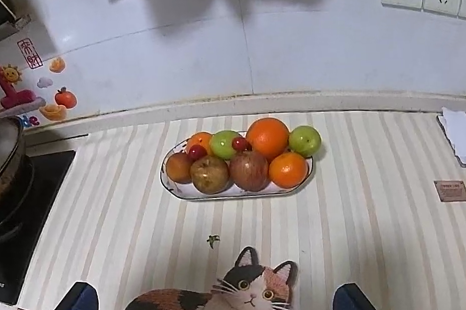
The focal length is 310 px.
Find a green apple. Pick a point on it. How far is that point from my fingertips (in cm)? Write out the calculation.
Where the fingertips would meet: pixel (216, 285), depth ≈ 12.9 cm
Green apple: pixel (304, 139), depth ≈ 48.8 cm
Forward = object depth - fingertip depth = 48.8 - 12.9 = 35.9 cm
Right of the fingertips ≈ 14.7 cm
Down from the fingertips ≈ -13.7 cm
Straight-line distance = √(forward² + right² + down²) = √(35.9² + 14.7² + (-13.7)²) = 41.1 cm
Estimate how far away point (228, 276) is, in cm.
45.3
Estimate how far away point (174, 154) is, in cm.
54.7
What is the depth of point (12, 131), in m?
0.553
